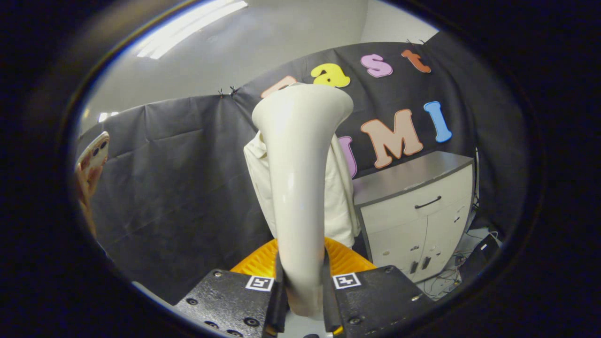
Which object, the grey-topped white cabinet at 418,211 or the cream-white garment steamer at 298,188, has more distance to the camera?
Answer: The grey-topped white cabinet is further.
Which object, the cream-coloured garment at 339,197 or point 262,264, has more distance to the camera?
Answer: The cream-coloured garment at 339,197 is further.
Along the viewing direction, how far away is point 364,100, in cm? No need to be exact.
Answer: Somewhere near 76 cm.
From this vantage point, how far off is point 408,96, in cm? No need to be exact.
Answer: 66 cm or so.
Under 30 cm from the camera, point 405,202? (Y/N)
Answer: N
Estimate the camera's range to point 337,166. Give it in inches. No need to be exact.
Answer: Roughly 21 in.
